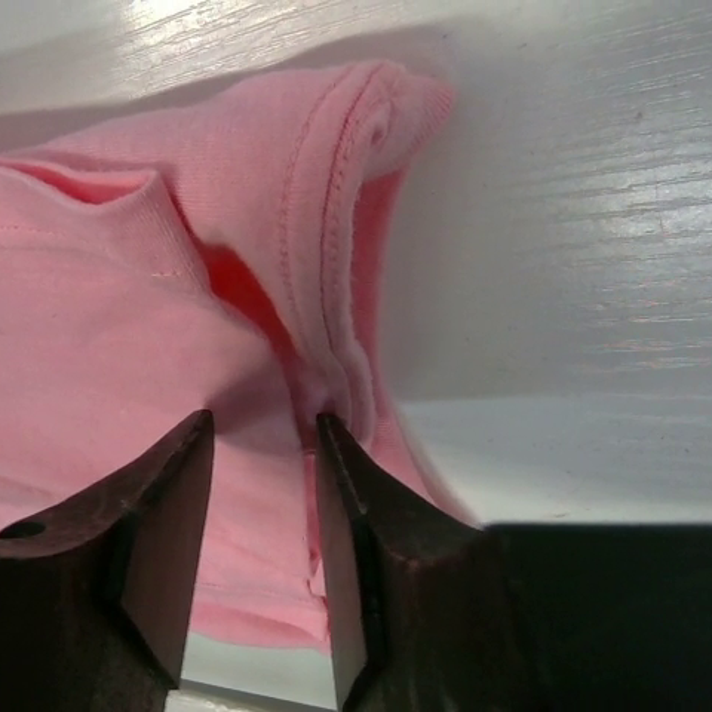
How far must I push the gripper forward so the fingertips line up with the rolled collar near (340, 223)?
0.8 cm
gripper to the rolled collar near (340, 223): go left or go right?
right
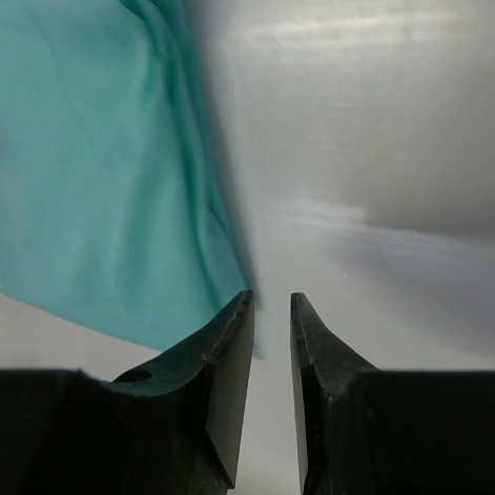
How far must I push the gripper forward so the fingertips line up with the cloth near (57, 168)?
11.1 cm
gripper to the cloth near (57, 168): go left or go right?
left
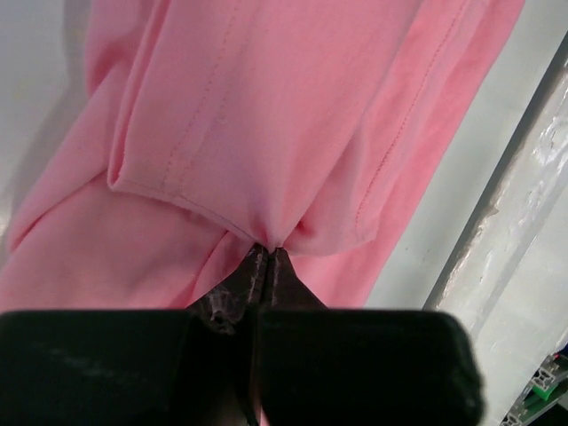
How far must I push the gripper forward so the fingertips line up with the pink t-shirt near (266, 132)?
1.6 cm
